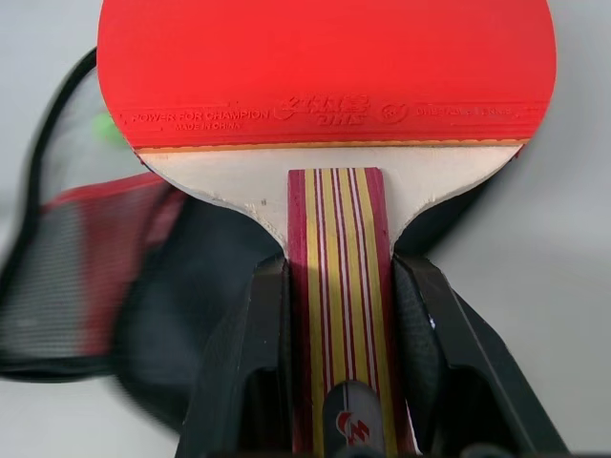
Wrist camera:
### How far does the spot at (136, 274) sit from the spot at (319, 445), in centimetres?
Close to 17.7 centimetres.

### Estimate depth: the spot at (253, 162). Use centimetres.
Approximately 10.6 centimetres.

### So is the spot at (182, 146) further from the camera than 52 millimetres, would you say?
Yes.

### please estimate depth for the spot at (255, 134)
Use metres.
0.107 metres.

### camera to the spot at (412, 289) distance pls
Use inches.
2.8 inches or so.

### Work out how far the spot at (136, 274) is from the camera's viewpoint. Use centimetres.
21.6 centimetres from the camera.

